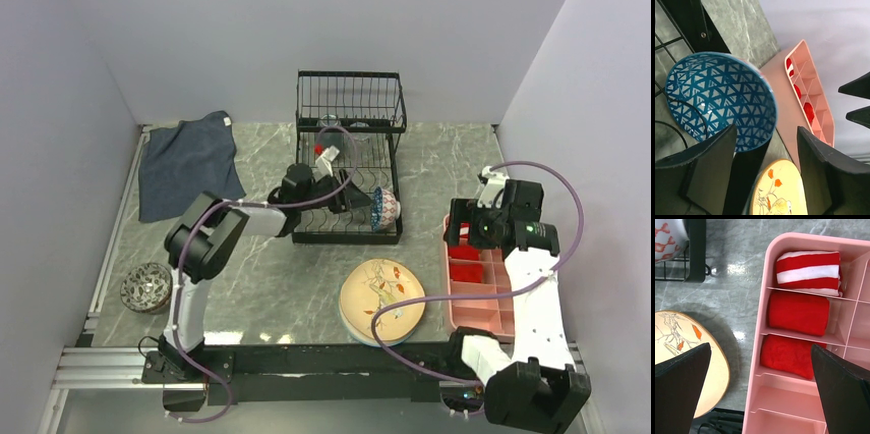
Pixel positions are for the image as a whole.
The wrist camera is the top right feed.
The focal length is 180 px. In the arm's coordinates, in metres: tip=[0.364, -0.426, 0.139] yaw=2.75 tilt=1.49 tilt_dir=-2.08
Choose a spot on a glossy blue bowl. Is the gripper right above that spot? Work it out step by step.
Glossy blue bowl: pixel (720, 98)
Going straight down, the gripper lands at: (683, 150)
Error right in the image ≈ -0.007 m, ignoring height (the point only appears right of the landing spot because of the viewpoint)
Error up in the image ≈ 0.048 m
Image right, in the arm's axes = (cos(yaw), sin(yaw)) = (cos(2.75), sin(2.75)) = (-0.924, 0.382)
Image up, in the arm's axes = (-sin(yaw), cos(yaw)) = (-0.382, -0.924)
Move = error right * image right + error up * image up = -0.007 * (-0.924, 0.382) + 0.048 * (-0.382, -0.924) = (-0.012, -0.047) m
Goal = tip + move = (0.364, -0.426) + (-0.012, -0.047) = (0.352, -0.473) m
Distance to move = sqrt((-0.012)^2 + (-0.047)^2) = 0.049 m
Lined up (within 0.02 m)? 0.049 >= 0.02, so no
